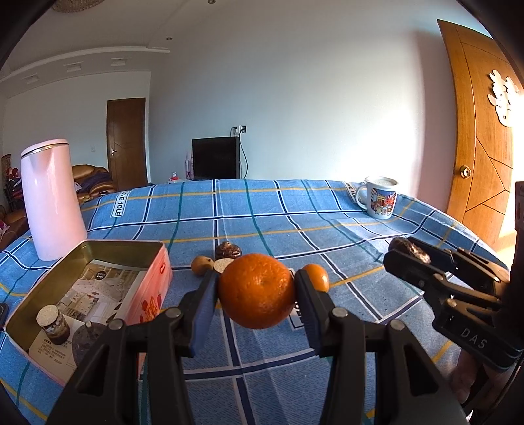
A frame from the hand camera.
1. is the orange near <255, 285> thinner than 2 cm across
No
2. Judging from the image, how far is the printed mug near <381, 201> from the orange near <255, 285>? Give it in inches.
18.2 in
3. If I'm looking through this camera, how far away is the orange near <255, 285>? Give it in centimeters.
Maybe 10.2 cm.
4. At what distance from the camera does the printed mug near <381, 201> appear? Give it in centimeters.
The depth is 43.0 cm.
